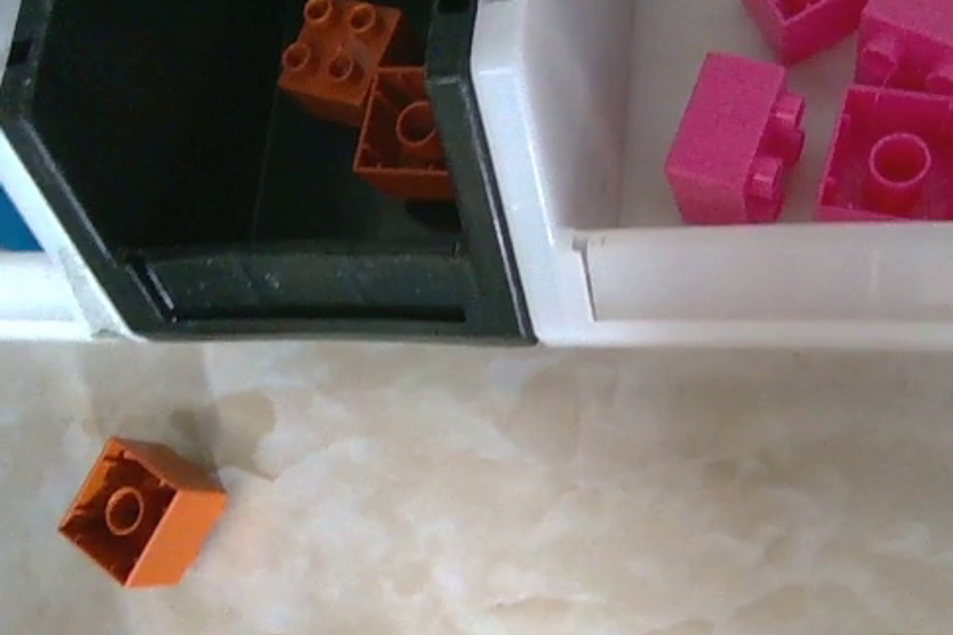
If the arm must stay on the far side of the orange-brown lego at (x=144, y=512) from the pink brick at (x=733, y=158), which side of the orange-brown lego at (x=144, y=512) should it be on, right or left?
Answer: left
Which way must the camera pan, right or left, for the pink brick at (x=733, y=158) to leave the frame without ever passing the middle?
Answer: left
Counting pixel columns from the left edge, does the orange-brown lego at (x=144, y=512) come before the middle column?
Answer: yes
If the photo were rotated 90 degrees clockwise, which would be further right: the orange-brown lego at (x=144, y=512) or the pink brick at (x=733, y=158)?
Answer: the pink brick
